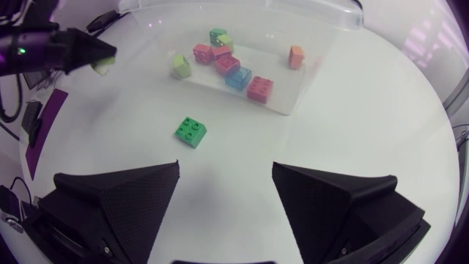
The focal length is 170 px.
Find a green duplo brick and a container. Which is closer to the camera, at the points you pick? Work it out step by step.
Green duplo brick: at (191, 131), depth ≈ 22.0 cm
Container: at (168, 17), depth ≈ 15.8 cm
Comparison: 15.8 < 22.0
Answer: container
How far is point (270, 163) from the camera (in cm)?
20.7
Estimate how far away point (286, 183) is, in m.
0.089
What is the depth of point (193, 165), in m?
0.217
